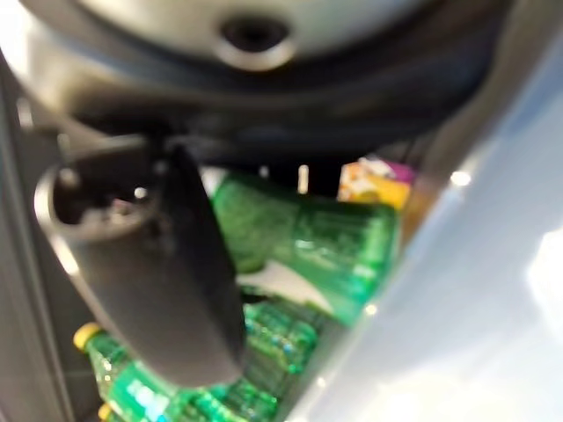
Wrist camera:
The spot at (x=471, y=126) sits eleven centimetres from the camera.
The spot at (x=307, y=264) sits eight centimetres from the camera.
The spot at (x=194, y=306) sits six centimetres from the camera.
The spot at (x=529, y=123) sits eight centimetres from the camera.
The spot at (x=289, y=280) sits eight centimetres from the camera.
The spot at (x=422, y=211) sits eleven centimetres from the camera.
